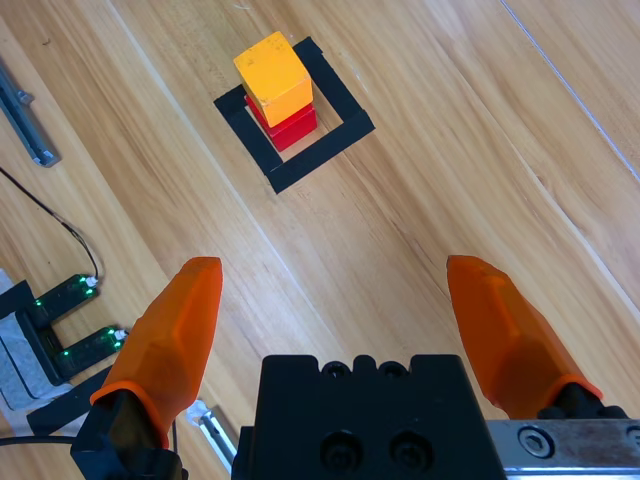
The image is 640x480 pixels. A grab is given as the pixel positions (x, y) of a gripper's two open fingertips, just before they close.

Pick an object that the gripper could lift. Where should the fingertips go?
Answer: [[244, 113], [314, 69]]

